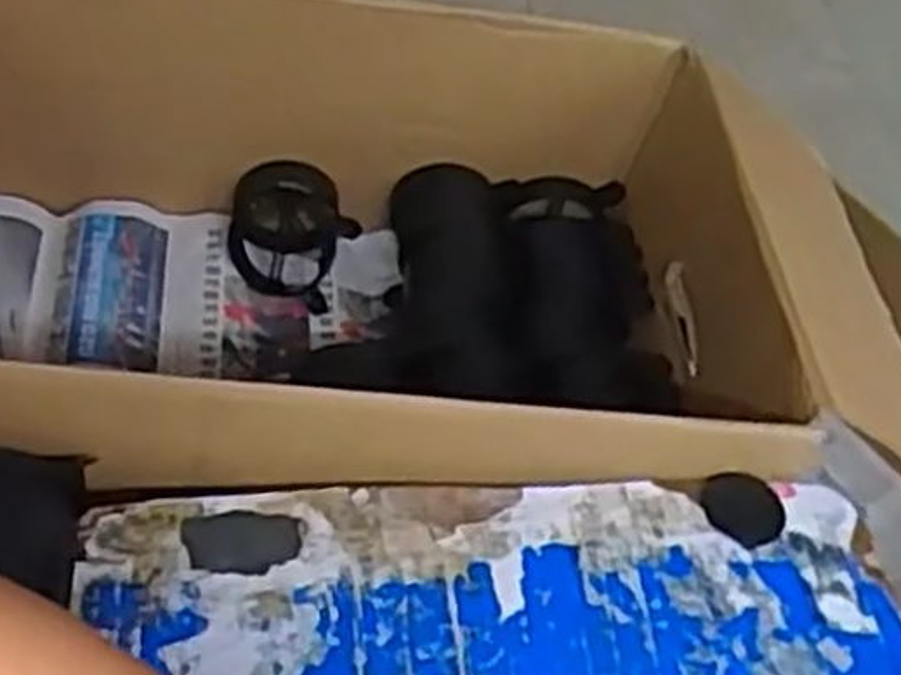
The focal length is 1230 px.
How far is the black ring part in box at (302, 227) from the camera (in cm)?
114.5
